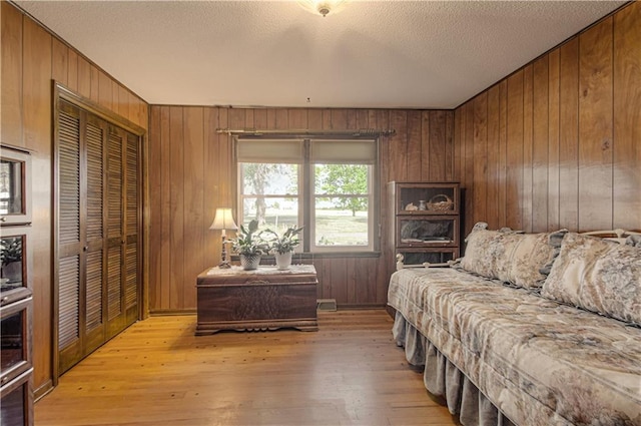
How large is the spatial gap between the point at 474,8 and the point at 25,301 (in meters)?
2.93

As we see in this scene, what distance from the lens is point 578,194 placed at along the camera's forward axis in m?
2.30

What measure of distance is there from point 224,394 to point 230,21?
246 centimetres

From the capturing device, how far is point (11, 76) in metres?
1.94

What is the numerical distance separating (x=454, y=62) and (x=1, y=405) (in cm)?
357

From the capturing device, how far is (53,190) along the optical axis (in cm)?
229

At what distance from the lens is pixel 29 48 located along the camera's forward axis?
6.89 ft

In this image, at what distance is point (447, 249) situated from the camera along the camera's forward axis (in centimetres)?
368

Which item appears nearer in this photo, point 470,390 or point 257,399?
point 470,390

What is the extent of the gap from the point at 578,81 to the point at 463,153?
1576 mm

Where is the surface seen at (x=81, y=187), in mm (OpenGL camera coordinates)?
(-1951, 205, -2670)

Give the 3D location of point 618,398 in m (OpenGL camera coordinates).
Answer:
(0.92, -0.57, -1.01)

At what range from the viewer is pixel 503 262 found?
251 cm

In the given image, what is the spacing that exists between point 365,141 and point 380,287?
1795mm

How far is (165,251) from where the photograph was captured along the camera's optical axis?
3.84m

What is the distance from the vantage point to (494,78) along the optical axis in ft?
10.1

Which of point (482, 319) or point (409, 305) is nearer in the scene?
point (482, 319)

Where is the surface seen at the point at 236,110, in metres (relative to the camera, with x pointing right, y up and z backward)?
(-1.00, 1.22, -3.90)

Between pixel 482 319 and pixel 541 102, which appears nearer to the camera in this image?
pixel 482 319

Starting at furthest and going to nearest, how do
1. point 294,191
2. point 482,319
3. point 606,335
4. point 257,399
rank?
point 294,191 > point 257,399 > point 482,319 > point 606,335

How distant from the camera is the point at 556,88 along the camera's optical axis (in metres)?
2.47

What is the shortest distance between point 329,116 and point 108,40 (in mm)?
2287

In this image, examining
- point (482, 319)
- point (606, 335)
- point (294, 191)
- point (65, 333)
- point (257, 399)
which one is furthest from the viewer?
point (294, 191)
